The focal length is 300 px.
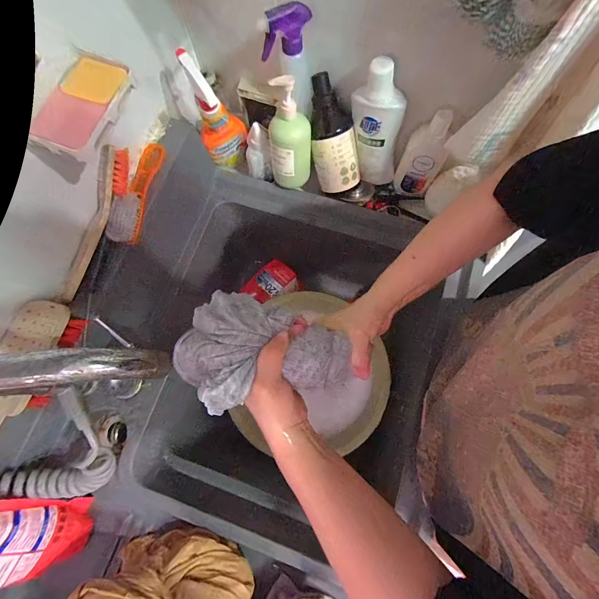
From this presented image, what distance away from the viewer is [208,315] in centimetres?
30.8

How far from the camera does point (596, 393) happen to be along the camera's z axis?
209mm

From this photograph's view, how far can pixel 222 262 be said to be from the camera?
27.32 inches

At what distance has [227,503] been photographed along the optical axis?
0.464 metres

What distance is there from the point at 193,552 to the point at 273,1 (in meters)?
0.836

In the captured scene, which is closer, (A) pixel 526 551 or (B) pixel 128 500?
(A) pixel 526 551

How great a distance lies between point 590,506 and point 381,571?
17.5cm

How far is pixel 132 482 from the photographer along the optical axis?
44.2cm

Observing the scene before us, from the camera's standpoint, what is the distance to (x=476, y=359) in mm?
324

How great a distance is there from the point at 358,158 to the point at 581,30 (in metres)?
0.347

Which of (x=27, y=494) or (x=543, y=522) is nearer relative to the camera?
(x=543, y=522)

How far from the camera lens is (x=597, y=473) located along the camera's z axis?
7.07 inches

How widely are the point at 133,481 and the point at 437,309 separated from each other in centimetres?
58.9

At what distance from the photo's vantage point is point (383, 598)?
0.252 meters

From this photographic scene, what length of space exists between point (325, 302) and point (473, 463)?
1.481ft

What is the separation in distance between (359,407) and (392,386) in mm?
97

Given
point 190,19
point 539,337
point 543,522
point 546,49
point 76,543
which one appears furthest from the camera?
point 190,19

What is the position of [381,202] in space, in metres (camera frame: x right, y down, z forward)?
(0.177, -0.208, 0.642)

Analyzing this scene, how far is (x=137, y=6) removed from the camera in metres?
0.441

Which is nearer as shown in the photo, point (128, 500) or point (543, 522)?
point (543, 522)

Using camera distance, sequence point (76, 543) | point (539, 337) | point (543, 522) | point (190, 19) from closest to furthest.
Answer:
point (543, 522) → point (539, 337) → point (76, 543) → point (190, 19)

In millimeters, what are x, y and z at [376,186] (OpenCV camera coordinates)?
(175, -257, 677)

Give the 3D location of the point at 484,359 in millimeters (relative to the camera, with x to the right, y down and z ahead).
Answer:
(189, 61, 304)
